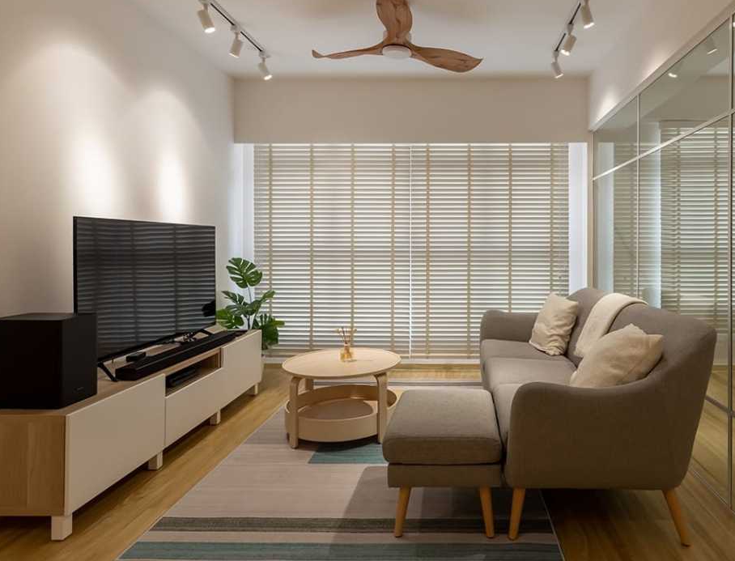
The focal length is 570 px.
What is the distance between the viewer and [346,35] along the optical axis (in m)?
4.28

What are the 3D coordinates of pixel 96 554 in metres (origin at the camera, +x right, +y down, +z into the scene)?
(-1.05, 1.07, 2.20)

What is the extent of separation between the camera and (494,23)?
4.03 metres

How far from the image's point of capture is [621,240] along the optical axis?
14.3 ft

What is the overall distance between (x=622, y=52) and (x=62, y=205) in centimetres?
395

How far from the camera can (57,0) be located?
114 inches

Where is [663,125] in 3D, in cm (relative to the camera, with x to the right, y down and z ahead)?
(176, -92, 337)

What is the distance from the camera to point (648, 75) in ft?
11.8

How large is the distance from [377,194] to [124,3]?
2877 millimetres

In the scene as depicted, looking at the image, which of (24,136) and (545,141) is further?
(545,141)

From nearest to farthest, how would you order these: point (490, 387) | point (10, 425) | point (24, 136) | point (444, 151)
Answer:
1. point (10, 425)
2. point (24, 136)
3. point (490, 387)
4. point (444, 151)

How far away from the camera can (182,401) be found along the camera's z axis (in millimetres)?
3296

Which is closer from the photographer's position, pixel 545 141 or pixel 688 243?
pixel 688 243

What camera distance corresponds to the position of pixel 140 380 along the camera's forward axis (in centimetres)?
290

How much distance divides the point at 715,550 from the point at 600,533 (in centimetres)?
42

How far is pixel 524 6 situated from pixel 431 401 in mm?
2703

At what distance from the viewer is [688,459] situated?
2272 millimetres

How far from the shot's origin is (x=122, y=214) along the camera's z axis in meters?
3.57

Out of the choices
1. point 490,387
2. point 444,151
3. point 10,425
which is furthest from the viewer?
point 444,151

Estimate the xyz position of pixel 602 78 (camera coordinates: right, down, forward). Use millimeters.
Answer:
(1990, -1707, 4799)

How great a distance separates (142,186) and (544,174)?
3803mm

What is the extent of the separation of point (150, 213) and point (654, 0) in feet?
11.7
